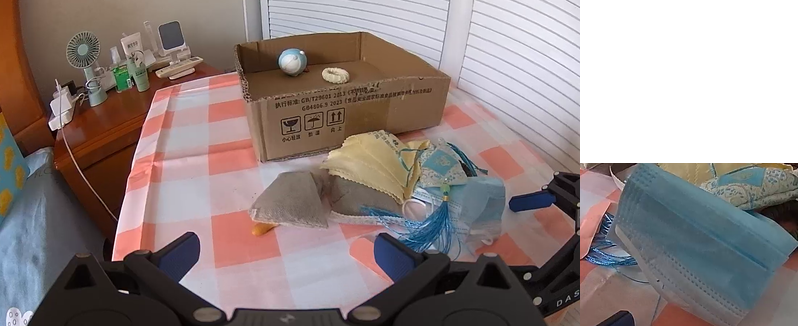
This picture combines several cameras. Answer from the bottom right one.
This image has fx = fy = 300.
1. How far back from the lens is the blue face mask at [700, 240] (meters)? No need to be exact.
0.13 meters.
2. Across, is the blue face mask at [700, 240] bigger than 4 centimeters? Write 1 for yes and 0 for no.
1
